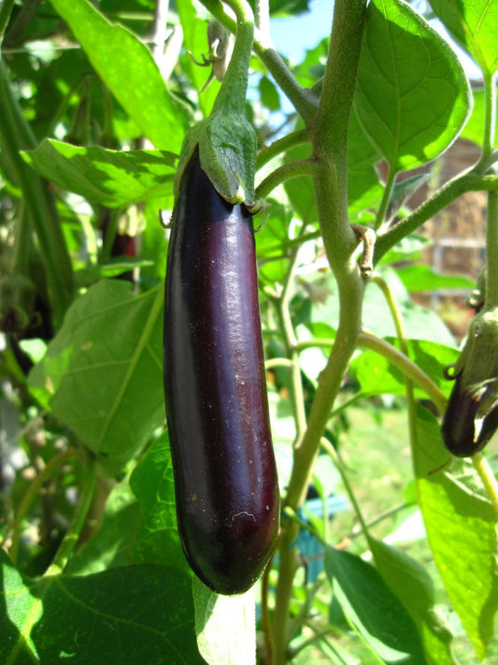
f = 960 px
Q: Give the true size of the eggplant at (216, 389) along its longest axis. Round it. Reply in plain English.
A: Measured end to end, the eggplant at (216, 389) is approximately 7 inches.
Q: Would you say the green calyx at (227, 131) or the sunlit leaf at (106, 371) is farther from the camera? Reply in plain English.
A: Comparing how far the green calyx at (227, 131) and the sunlit leaf at (106, 371) are from the camera, the farther is the sunlit leaf.
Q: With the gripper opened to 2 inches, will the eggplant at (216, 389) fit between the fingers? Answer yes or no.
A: Yes.
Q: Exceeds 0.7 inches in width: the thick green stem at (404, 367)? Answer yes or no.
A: No.
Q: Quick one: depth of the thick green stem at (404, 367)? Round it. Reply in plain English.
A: From where the picture was taken, the thick green stem at (404, 367) is about 20 inches away.
